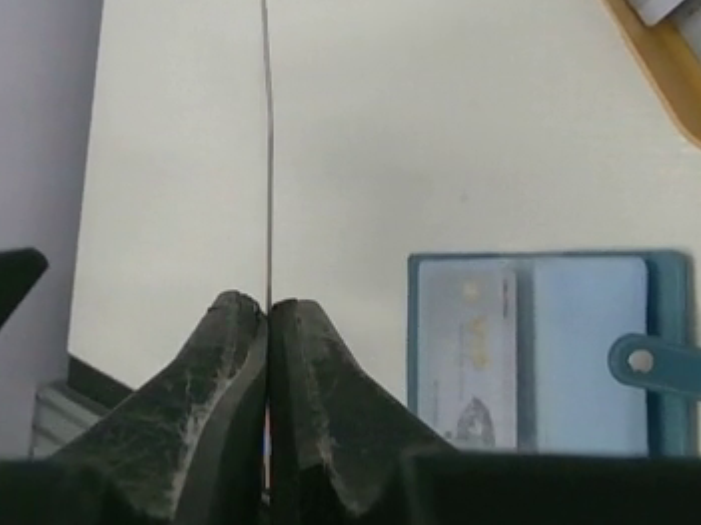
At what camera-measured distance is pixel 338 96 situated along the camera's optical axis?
0.540 metres

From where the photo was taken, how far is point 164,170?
27.27 inches

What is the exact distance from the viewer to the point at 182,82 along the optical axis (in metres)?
0.675

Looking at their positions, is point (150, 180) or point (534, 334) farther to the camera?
point (150, 180)

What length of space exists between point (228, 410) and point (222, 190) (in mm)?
554

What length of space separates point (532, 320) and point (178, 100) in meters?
0.375

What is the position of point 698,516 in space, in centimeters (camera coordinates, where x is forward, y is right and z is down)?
(3.4, 1.3, 0.9)

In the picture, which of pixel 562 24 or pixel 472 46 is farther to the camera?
pixel 472 46

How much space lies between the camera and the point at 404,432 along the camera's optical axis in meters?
0.084

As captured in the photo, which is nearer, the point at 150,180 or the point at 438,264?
the point at 438,264

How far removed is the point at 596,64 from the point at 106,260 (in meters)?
0.497

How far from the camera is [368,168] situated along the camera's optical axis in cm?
52.1

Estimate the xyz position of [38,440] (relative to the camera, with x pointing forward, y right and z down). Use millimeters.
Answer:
(850, -311, 176)

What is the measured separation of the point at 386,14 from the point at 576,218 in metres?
0.179

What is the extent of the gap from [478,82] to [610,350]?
168 mm

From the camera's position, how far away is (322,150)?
0.552m

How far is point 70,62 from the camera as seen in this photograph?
83.2cm

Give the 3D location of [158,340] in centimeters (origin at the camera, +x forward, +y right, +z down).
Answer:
(69.6, -15.6, 6.2)

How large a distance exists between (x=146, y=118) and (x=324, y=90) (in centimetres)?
22.9

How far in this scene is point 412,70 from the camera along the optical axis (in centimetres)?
49.4

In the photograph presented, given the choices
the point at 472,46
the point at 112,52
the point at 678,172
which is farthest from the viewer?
the point at 112,52

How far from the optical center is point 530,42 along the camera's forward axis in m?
0.437

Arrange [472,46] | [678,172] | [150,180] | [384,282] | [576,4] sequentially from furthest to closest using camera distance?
[150,180] → [384,282] → [472,46] → [576,4] → [678,172]
